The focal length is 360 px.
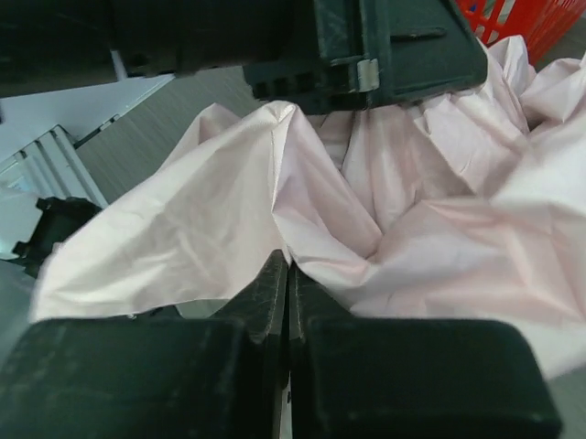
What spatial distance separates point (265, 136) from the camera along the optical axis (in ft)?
0.43

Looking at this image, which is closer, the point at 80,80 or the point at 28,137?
the point at 80,80

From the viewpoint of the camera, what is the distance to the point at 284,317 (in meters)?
0.09

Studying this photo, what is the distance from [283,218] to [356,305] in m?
0.04

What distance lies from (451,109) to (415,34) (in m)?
0.04

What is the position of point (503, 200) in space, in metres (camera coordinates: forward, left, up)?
(0.145, -0.085, 0.008)

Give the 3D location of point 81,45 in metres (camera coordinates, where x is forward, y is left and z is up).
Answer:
(0.094, 0.057, 0.046)

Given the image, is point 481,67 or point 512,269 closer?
point 512,269

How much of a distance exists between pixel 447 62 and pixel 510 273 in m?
0.09

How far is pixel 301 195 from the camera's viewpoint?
0.415ft

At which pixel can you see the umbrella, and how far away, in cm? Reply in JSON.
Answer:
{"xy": [412, 192], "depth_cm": 16.5}

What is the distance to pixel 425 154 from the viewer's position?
6.37 inches

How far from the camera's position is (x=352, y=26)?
0.369ft

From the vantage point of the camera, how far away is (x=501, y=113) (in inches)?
6.67

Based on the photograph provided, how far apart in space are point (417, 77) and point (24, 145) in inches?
27.83

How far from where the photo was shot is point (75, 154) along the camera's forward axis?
1.950ft

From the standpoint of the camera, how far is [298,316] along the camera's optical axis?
84 mm
